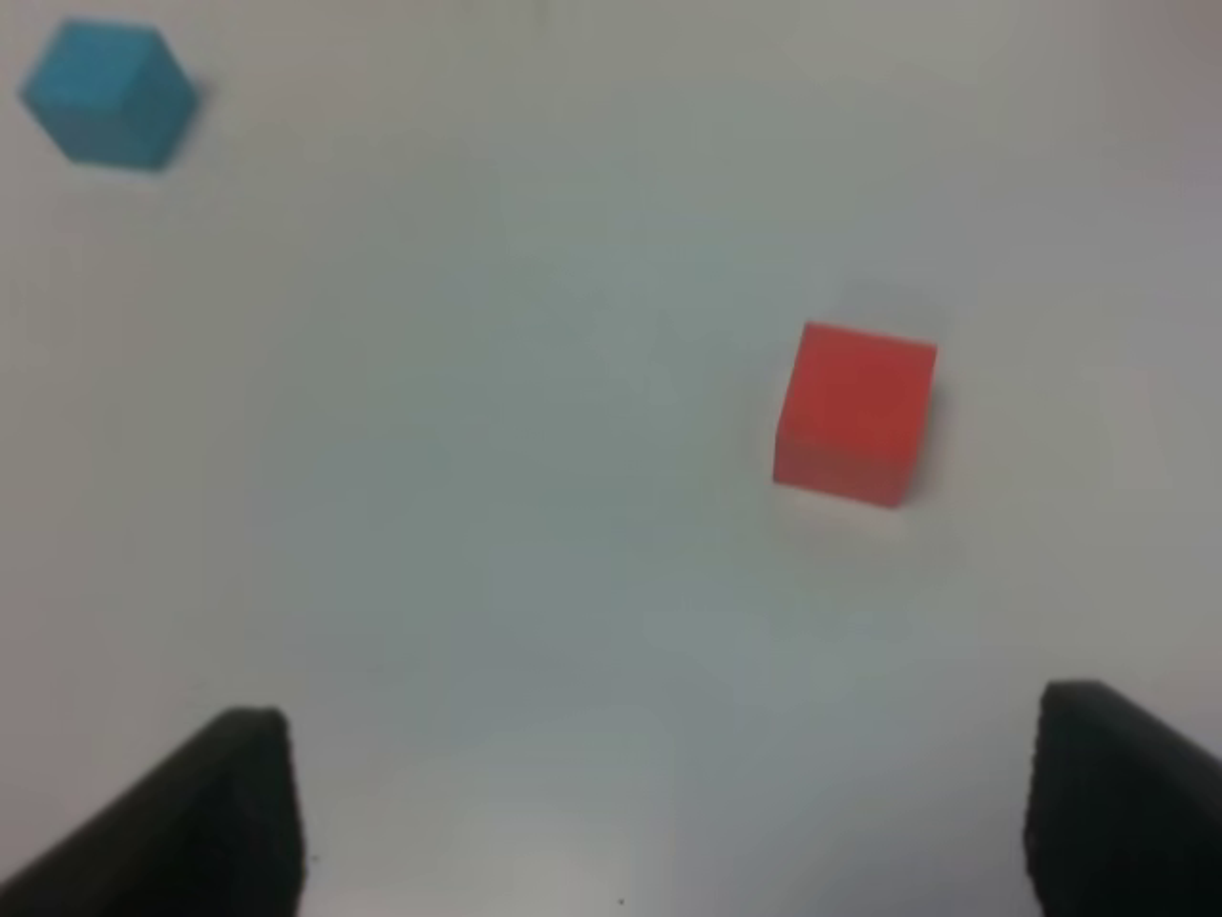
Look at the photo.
**Question:** Give me the width of the red cube @ [850, 430], please. (in centimeters)
**Answer:** 3.8

**Question:** Depth comparison between the red cube @ [850, 430] and the cyan cube @ [107, 90]: which is farther?
**Answer:** cyan cube

**Question:** What's the spatial distance between the cyan cube @ [107, 90] and the red cube @ [850, 430] (centimeters)?
**Answer:** 27.5

